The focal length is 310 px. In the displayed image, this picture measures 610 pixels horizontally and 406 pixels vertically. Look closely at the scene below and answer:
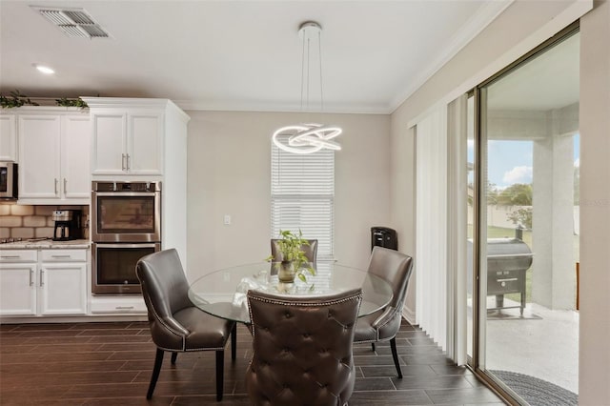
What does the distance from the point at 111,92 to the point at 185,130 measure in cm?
91

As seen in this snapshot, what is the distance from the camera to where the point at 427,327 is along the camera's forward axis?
3227mm

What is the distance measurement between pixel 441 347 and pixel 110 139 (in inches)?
159

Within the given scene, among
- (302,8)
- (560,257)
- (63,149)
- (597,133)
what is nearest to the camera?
(597,133)

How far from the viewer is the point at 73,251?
137 inches

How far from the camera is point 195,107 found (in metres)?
4.16

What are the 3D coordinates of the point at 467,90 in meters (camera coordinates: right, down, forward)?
(1.25, -0.87, 2.41)

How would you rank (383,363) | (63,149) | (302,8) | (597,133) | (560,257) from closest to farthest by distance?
(597,133) → (560,257) → (302,8) → (383,363) → (63,149)

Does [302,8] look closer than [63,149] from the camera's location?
Yes

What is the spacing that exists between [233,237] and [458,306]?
2.79m

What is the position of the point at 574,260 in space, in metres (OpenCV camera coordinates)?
(1.43, 0.31, 1.67)

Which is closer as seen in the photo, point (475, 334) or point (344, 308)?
point (344, 308)

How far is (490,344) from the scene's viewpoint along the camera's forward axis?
94.5 inches

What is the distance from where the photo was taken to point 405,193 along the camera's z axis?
3.76m

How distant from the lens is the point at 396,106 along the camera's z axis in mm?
4000

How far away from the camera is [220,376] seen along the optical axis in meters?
2.14

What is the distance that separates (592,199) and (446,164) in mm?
1332

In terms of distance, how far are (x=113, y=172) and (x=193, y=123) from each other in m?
1.20

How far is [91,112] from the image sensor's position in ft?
11.4

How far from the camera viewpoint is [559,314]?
1822mm

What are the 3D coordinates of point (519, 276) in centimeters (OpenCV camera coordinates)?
(148, 51, 216)

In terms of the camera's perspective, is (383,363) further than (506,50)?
Yes

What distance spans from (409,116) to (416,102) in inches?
9.3
